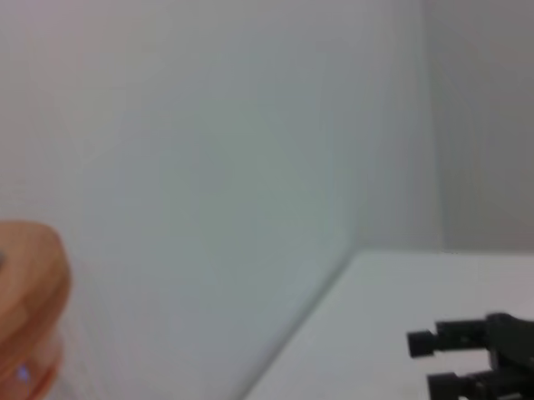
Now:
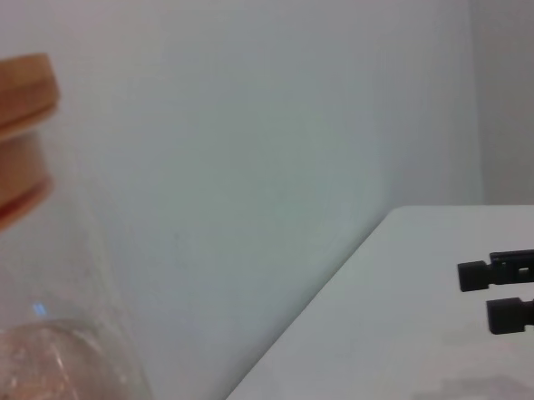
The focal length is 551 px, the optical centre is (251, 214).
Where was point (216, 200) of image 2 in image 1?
[188, 267]
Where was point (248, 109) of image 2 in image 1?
[218, 178]
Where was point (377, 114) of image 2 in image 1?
[338, 169]
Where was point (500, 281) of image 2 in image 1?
[443, 347]
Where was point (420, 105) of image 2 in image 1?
[378, 156]
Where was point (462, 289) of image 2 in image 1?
[411, 355]
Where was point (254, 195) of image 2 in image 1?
[224, 257]
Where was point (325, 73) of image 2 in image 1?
[289, 138]
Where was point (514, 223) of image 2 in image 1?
[464, 273]
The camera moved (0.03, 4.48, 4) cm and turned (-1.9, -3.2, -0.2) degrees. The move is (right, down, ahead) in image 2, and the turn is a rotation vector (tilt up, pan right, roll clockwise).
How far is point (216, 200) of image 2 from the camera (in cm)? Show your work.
Same point in image 1: (188, 267)
Lens distortion: small
With the camera's turn undone = (188, 267) rotated by (1.9, 3.2, 0.2) degrees = (219, 248)
Parallax in y = 248 - 200 = 48 px
Pixels from centre = 248 - 214 = 34 px
Depth = (focal length · move down - pixels from centre · move ahead) / parallax = (551 · 4.48 - 34 · 4) / 48 = (2468.48 - 136) / 48 = 2332.48 / 48 = 48.6 cm
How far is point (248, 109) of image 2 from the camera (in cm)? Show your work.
Same point in image 1: (218, 178)
Lens distortion: small
With the camera's turn undone = (218, 178) rotated by (1.9, 3.2, 0.2) degrees = (249, 160)
Parallax in y = 160 - 109 = 51 px
Pixels from centre = 160 - 214 = -54 px
Depth = (focal length · move down - pixels from centre · move ahead) / parallax = (551 · 4.48 - (-54) · 4) / 51 = (2468.48 - (-216)) / 51 = 2684.48 / 51 = 52.6 cm
